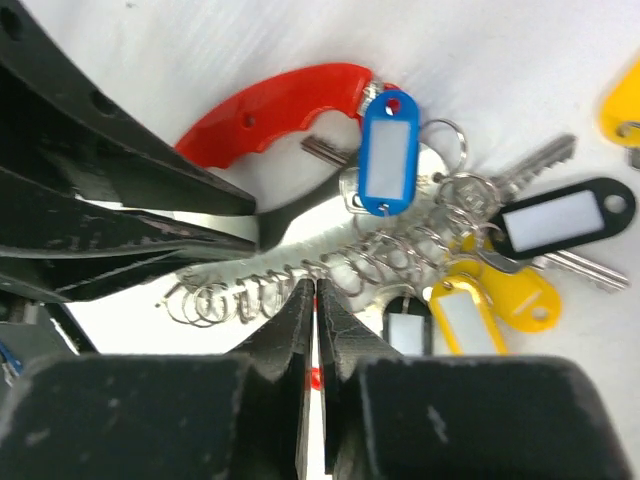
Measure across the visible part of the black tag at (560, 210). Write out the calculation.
Actual size ≈ 2.1 cm
Opposite edges: (554, 190), (571, 247)
Size in pixels = √((571 - 554)² + (247 - 190)²) = 59 px
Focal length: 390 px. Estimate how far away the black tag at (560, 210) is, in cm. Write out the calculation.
Distance from the camera = focal length · actual size / size in pixels = 390 · 2.1 / 59 = 13.9 cm
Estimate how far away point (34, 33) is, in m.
0.103
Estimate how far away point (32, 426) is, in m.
0.030
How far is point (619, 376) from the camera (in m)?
0.142
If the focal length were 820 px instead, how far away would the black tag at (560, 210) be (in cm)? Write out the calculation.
Distance from the camera = focal length · actual size / size in pixels = 820 · 2.1 / 59 = 29.2 cm
